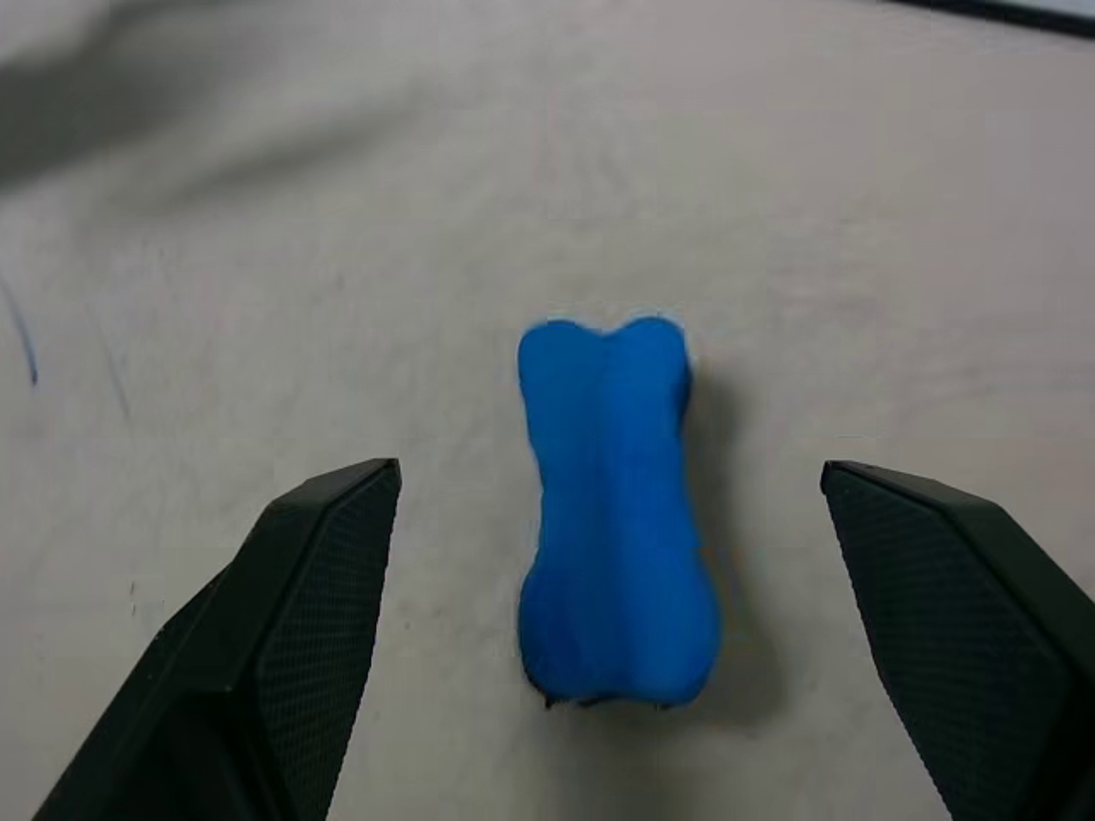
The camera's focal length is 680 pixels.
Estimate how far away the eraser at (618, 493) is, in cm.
13.0
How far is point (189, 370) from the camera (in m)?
0.172
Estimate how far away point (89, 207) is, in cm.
19.9
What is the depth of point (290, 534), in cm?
7.1
